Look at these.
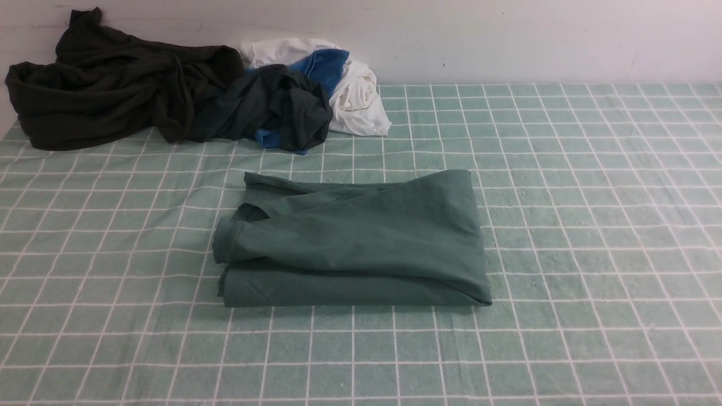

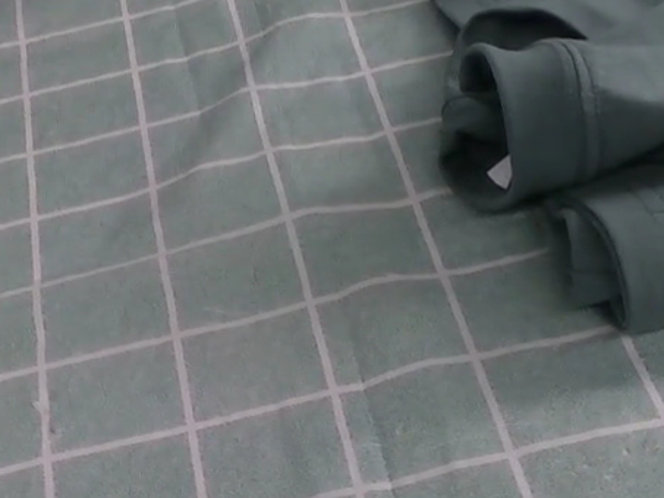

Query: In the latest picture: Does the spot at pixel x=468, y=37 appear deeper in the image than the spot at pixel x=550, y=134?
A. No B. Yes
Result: B
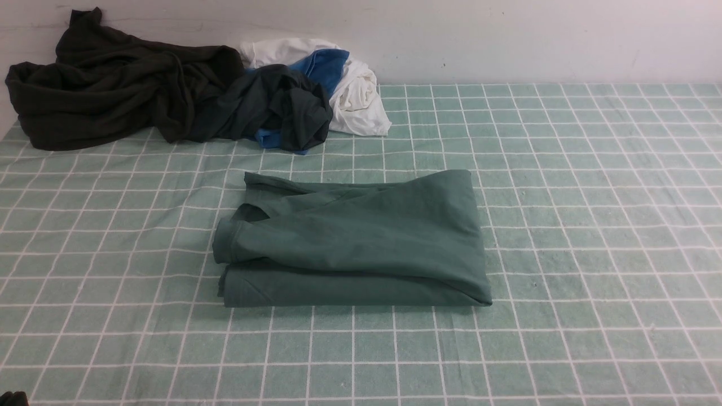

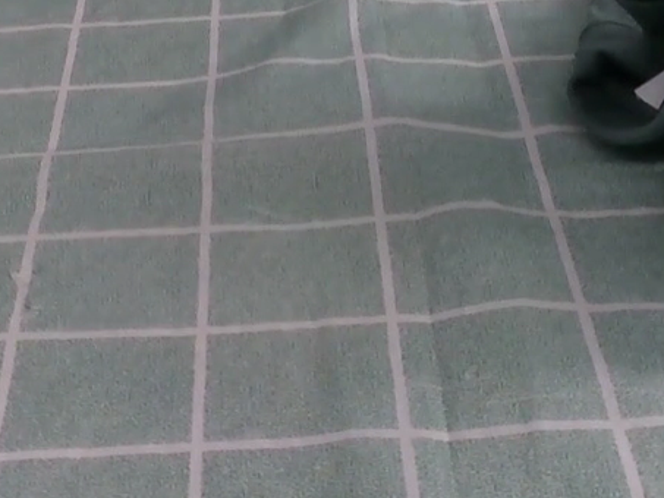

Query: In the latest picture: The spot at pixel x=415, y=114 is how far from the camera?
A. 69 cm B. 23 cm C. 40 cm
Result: C
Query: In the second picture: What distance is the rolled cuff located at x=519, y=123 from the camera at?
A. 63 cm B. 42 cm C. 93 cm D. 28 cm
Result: B
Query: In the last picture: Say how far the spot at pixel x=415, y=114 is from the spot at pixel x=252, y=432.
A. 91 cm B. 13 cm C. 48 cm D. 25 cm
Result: B
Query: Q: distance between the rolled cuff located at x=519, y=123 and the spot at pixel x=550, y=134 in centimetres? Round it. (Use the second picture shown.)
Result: 1 cm
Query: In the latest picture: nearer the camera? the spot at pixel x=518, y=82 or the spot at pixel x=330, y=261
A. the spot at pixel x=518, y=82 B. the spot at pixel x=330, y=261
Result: B
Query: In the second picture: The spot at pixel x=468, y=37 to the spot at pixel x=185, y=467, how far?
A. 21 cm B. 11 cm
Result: A
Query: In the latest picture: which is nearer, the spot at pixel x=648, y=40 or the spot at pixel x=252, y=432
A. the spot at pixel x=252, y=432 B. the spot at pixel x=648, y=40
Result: A
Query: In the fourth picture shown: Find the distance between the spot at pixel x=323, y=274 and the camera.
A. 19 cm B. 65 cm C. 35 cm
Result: C
